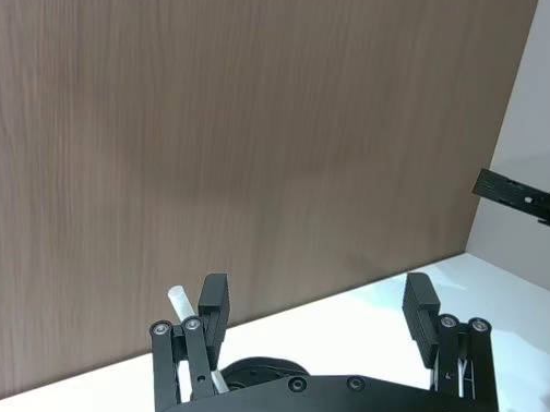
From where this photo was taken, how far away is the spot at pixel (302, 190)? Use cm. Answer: 52.5 centimeters.
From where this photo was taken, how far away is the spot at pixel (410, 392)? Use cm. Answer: 11.0 centimeters.
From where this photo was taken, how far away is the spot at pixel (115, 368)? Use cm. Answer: 44.5 centimeters.
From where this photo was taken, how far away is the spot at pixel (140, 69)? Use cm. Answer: 35.9 centimeters.
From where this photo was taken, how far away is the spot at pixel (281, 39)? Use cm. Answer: 42.9 centimeters.
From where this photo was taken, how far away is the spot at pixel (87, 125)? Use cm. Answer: 35.2 centimeters.
